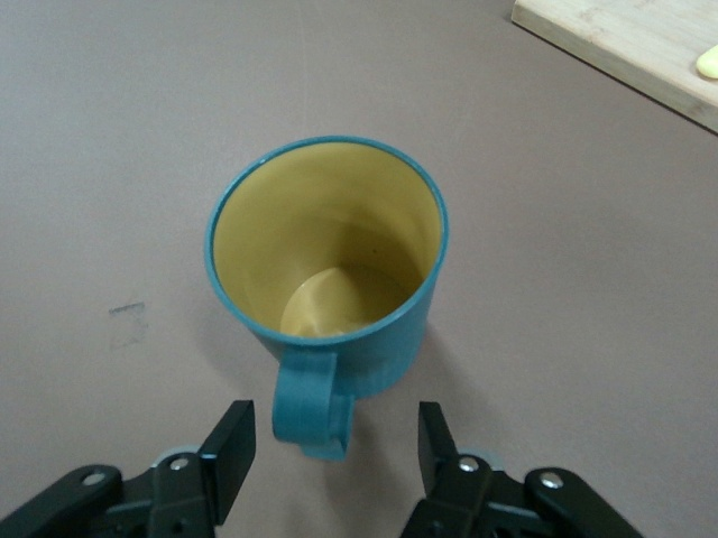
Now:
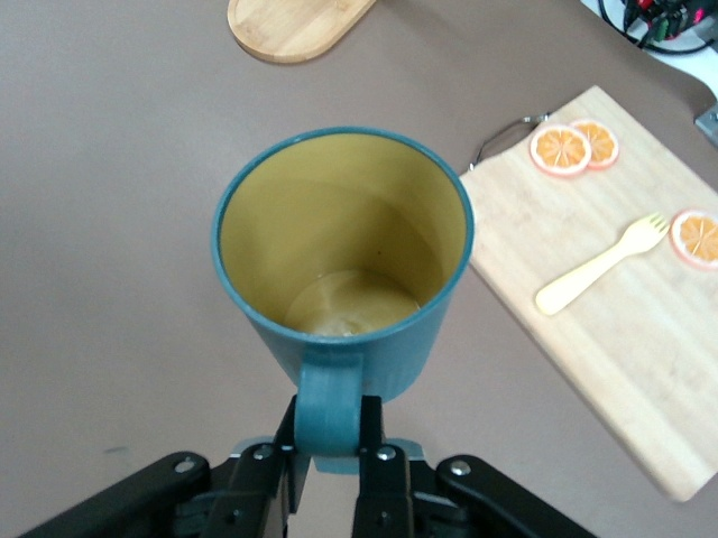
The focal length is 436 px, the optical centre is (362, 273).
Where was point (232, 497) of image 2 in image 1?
on the gripper
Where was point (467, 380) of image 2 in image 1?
[626, 177]
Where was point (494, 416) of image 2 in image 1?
[681, 214]
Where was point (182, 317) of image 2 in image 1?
[219, 151]
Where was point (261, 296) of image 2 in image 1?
moved
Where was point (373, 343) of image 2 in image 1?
moved
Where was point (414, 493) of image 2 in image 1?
on the gripper
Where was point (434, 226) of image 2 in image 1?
moved
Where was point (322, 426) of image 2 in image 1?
moved
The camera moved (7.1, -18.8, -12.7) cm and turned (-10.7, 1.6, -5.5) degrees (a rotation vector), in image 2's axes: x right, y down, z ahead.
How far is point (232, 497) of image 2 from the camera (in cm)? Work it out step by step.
Same point in image 1: it moves with the camera, so can't triangulate
Depth ≈ 9.4 cm
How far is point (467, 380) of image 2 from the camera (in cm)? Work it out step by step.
Same point in image 1: (626, 177)
Lens distortion: small
Corrected for the turn = (626, 177) rotated by (10.7, -1.6, 5.5) degrees = (636, 117)
Parallax in y = 117 - 380 = -263 px
Pixels from centre = 117 - 273 = -156 px
Depth = (focal length * move down - pixels from centre * move ahead) / parallax = (436 * (-18.8) - (-156) * (-12.7)) / (-263) = (-8196.8 - 1981.2) / (-263) = -10178 / (-263) = 38.7 cm
